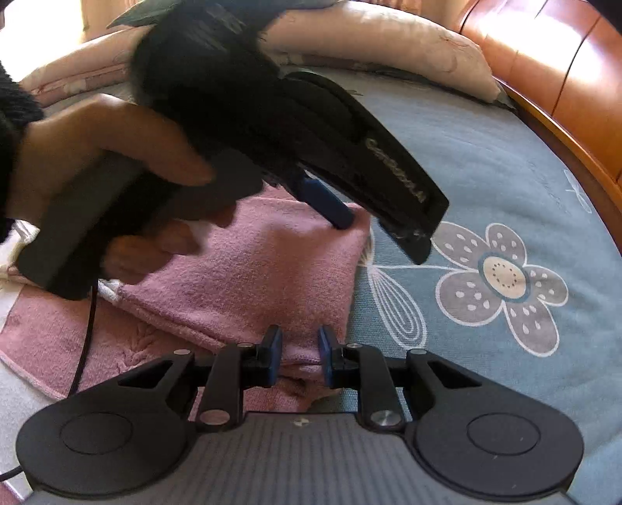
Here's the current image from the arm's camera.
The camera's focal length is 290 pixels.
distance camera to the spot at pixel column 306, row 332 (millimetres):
166
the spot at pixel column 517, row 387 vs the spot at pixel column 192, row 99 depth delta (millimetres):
61
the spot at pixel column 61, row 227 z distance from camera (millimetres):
85
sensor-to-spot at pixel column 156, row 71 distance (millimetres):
75
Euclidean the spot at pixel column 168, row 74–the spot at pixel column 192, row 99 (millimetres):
14
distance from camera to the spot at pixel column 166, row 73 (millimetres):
76
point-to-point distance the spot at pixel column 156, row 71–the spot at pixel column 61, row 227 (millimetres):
70
